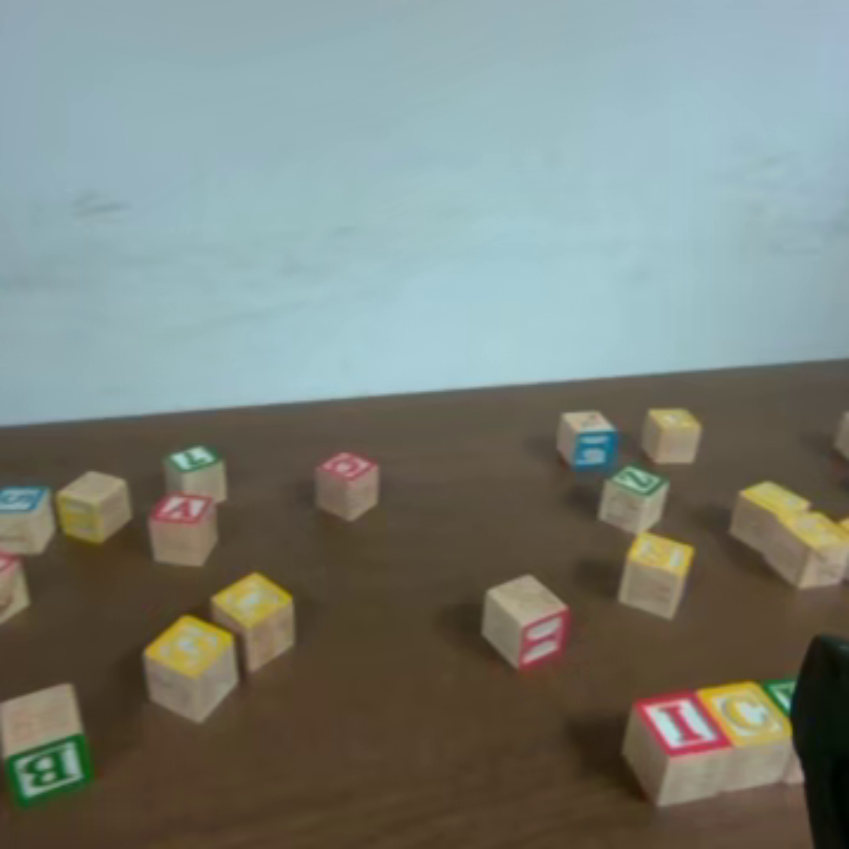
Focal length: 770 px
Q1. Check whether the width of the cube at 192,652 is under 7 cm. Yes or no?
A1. Yes.

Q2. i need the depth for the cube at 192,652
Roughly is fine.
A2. The depth is 35 cm.

